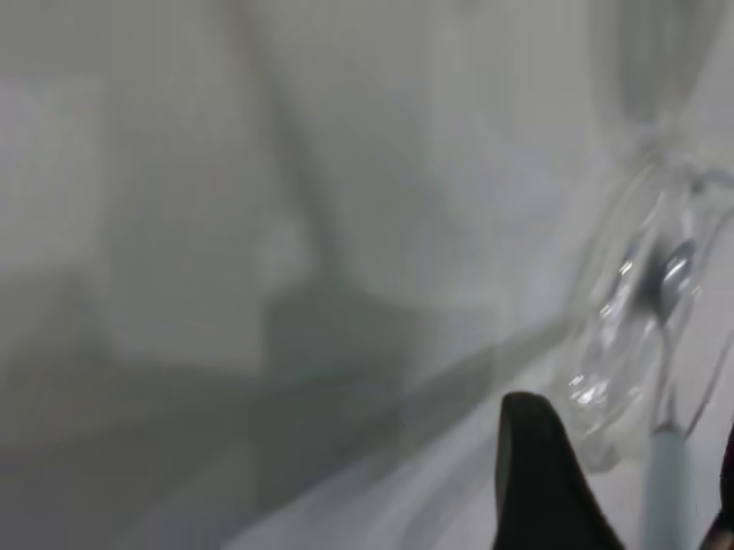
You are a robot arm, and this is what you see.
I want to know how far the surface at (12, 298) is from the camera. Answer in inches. around 2.7 inches
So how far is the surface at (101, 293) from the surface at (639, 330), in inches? around 7.5 inches
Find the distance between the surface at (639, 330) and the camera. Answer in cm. around 22.9 centimeters
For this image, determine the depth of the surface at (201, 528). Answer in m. around 0.097 meters
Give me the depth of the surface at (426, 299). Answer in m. around 0.128 meters
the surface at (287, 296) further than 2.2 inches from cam yes
